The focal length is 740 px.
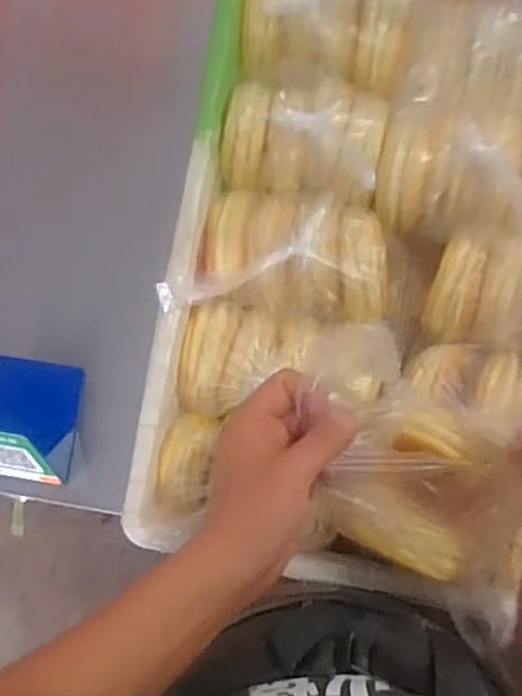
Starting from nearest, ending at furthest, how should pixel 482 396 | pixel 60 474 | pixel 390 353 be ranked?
pixel 390 353 → pixel 482 396 → pixel 60 474

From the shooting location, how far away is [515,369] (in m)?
0.611

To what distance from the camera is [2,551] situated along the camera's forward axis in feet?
5.058

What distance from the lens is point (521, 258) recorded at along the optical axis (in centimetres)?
61.9

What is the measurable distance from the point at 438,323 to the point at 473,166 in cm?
13.1

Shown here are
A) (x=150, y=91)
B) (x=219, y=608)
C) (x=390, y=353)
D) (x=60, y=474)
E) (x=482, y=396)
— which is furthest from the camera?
(x=150, y=91)

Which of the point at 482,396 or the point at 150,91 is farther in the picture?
the point at 150,91

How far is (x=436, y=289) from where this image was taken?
629 millimetres

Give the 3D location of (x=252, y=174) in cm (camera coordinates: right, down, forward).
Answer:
(-0.7, -15.1, 67.0)

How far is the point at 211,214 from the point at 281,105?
110 millimetres

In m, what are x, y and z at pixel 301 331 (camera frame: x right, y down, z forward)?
(0.034, -0.012, 0.635)

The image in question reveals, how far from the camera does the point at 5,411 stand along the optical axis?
69.0cm

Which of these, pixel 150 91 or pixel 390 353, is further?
pixel 150 91

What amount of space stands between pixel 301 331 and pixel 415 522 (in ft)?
0.671

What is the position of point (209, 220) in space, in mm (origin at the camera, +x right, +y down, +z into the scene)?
(-46, -109, 659)

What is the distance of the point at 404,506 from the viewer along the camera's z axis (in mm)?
498

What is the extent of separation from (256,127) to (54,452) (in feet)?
1.185

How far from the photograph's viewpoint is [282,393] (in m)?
0.460

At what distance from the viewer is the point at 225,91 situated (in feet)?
2.166

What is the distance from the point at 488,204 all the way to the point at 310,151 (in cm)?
15.6

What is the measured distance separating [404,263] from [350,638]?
0.411 metres

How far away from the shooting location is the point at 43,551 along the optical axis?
156.5cm
